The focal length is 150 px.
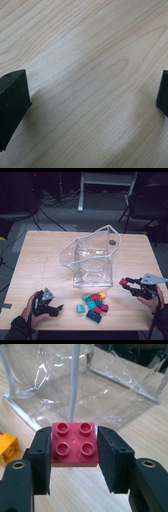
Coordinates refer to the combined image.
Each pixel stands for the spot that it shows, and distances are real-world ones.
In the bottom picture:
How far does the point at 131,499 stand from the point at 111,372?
391mm

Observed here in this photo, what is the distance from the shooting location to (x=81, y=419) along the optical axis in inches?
10.71

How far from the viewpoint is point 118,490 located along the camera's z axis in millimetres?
78

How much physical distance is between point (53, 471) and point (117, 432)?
0.126m

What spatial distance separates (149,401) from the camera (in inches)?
13.36

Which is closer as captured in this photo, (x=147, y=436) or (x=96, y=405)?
(x=147, y=436)

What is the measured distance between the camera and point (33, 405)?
0.280 metres

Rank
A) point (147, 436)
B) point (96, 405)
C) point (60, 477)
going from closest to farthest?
1. point (60, 477)
2. point (147, 436)
3. point (96, 405)

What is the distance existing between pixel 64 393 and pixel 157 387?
223 millimetres

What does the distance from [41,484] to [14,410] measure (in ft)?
0.749

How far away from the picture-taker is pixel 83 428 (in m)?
0.117

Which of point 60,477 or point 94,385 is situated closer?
point 60,477

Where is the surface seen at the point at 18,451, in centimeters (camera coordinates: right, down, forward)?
(-9.0, 3.2, 19.9)

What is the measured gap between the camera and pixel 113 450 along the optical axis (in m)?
0.076

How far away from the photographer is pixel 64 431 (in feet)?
0.350

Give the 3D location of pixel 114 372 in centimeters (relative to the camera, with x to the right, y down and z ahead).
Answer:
(7.9, -14.8, 41.9)

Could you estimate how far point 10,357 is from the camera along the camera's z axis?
0.226 metres

